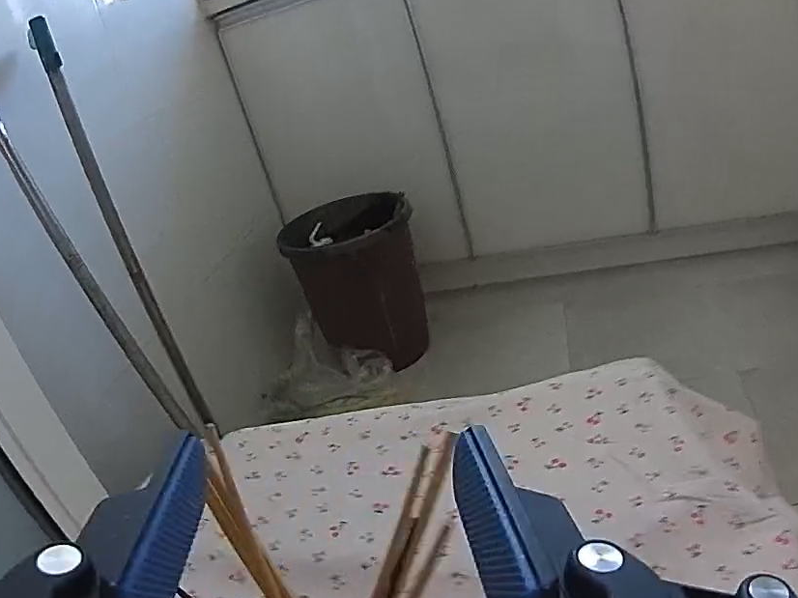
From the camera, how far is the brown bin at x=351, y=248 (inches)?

39.5 in

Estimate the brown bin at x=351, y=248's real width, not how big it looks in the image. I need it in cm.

21.4 cm

